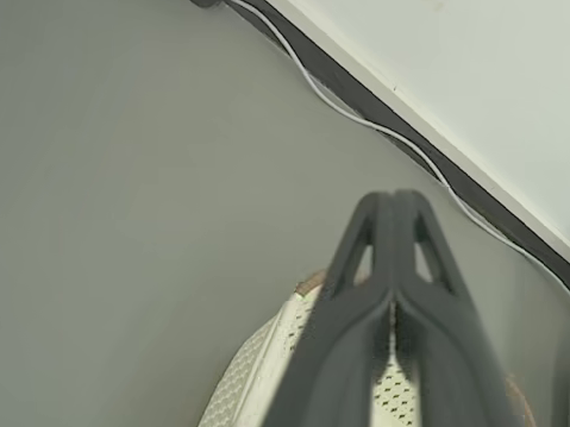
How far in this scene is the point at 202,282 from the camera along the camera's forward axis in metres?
0.541

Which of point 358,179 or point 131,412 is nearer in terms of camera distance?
point 131,412

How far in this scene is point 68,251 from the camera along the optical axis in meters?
0.492

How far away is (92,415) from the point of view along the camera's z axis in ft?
1.487

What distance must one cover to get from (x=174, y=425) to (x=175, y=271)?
0.415ft

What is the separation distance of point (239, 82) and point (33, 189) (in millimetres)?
258

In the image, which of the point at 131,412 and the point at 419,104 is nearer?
the point at 131,412

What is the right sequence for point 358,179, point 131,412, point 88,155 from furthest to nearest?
point 358,179 → point 88,155 → point 131,412

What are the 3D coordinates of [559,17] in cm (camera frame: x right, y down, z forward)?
(29.3, -21.1, 57.7)

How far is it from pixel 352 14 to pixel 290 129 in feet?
0.504

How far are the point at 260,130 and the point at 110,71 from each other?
163mm

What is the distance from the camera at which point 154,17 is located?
63.7cm

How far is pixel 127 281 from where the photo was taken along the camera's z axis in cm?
50.6

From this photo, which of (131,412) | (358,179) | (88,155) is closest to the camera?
(131,412)

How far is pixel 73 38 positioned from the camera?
57.2cm

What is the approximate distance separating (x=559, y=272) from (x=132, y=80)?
643mm

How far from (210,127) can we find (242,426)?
13.82 inches

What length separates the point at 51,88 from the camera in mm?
542

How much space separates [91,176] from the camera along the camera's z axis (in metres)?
0.527

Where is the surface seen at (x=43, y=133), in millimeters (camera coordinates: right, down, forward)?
(-202, -69, 520)

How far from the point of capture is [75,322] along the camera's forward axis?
0.473m

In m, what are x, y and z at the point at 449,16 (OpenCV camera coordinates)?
(0.183, -0.223, 0.623)
